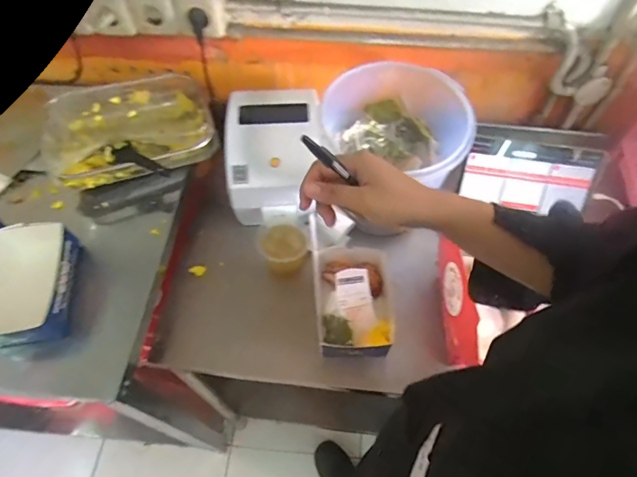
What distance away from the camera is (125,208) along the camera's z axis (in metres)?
0.83

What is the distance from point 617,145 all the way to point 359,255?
23.44 inches

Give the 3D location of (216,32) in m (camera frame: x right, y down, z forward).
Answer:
(-0.185, -0.373, 0.776)

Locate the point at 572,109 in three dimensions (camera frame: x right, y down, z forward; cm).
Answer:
(51.0, -25.9, 85.9)

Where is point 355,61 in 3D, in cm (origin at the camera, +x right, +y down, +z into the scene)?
(7.4, -35.1, 85.1)

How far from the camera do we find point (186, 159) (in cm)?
79.4

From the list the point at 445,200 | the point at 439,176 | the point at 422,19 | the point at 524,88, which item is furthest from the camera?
the point at 524,88

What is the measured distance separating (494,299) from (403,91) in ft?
1.40

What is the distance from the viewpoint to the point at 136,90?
2.775 ft

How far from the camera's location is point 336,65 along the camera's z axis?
86.5cm

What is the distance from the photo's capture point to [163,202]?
852 mm

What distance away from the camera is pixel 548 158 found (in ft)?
2.56

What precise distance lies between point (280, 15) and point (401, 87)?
26.3cm

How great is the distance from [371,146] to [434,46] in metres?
0.21

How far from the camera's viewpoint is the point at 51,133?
0.79m

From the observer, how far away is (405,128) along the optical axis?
33.06 inches

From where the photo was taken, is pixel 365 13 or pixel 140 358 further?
pixel 365 13

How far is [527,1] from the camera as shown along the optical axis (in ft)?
2.43

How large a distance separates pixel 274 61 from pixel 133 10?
26.6 cm

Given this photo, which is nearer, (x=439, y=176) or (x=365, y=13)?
(x=439, y=176)

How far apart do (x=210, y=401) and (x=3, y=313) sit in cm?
46.8

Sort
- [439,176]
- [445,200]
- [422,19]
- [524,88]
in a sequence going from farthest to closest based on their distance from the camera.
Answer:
1. [524,88]
2. [422,19]
3. [439,176]
4. [445,200]

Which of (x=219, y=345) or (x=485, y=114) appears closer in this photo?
(x=219, y=345)
